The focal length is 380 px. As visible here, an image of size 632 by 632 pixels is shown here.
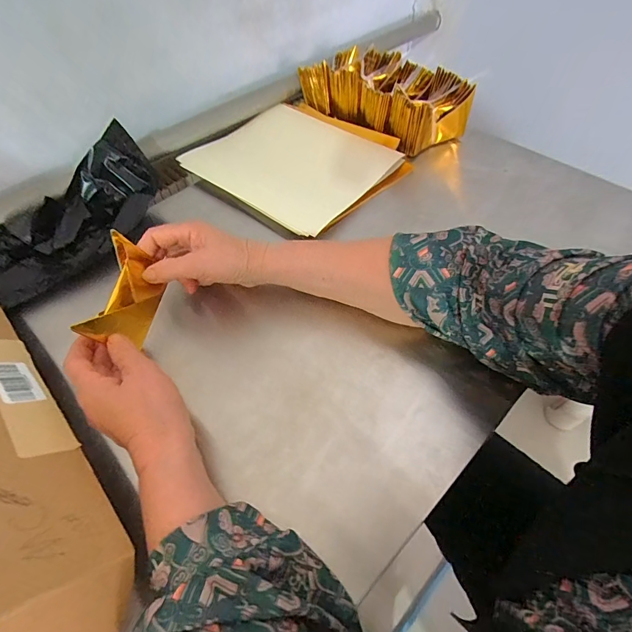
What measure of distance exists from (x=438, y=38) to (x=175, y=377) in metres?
0.877

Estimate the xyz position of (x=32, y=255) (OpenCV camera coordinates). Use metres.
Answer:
(-0.332, -0.071, 0.449)

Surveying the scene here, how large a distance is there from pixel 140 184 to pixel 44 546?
16.57 inches

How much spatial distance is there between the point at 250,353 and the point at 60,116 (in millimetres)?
392

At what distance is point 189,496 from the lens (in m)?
0.262

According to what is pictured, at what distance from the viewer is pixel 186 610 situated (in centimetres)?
21.0

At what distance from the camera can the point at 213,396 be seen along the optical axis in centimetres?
36.6

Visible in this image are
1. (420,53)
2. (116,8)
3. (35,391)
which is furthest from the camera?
(420,53)

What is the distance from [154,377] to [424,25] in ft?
2.807

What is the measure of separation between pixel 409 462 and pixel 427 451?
0.75 inches

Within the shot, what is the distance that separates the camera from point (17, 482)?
0.245 meters

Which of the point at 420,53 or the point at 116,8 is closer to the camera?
the point at 116,8

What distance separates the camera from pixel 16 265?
0.444 m

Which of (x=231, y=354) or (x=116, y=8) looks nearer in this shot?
(x=231, y=354)

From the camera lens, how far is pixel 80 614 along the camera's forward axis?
21.2 cm

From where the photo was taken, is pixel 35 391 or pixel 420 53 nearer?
pixel 35 391

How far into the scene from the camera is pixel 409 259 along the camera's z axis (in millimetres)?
357

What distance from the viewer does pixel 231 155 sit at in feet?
1.793

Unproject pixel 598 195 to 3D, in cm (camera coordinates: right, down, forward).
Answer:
(36.3, -15.5, 49.3)

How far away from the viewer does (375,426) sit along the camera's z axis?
34.3cm

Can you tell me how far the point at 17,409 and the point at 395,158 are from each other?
1.709ft

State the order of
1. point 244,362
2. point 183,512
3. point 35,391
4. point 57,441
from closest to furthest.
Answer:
point 183,512 → point 57,441 → point 35,391 → point 244,362

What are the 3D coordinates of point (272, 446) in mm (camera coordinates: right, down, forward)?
(-38, 114, 337)
